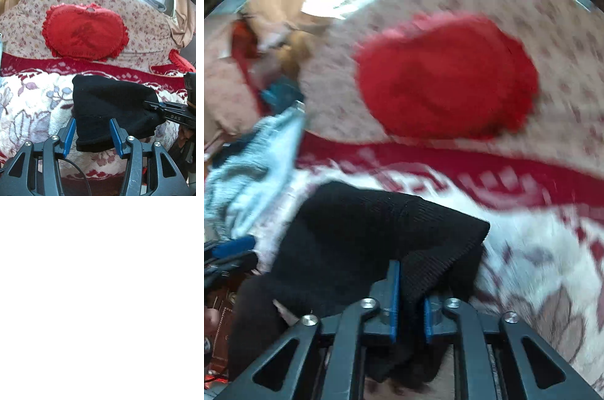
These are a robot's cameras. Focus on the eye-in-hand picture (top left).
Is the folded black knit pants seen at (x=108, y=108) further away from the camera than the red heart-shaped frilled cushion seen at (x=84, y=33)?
No.
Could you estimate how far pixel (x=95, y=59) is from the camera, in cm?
Roughly 44.7 centimeters from the viewpoint.
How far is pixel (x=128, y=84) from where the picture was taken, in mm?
Roughly 196 millimeters.
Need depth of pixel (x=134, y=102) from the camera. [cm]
The depth is 20.0 centimeters.
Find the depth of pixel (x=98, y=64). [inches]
Pixel (x=98, y=64) sits about 14.4 inches away.
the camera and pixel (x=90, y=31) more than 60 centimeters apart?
No.
